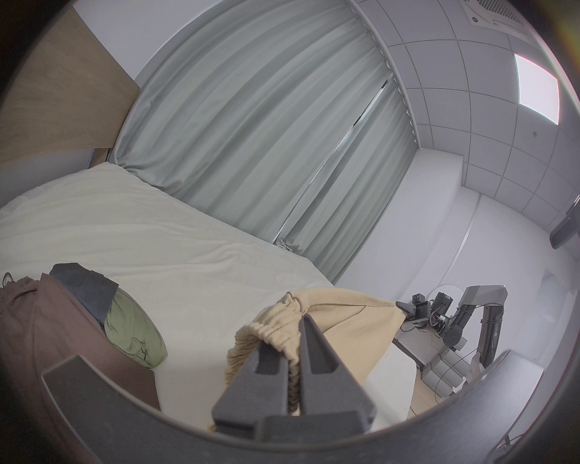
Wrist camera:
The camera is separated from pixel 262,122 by 3 ft.
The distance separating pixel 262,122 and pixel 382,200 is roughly 6 ft.
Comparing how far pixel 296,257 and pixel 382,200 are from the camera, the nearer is pixel 296,257.
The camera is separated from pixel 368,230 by 7 ft.
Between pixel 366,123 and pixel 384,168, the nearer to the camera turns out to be pixel 366,123.
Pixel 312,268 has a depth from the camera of 5 ft.
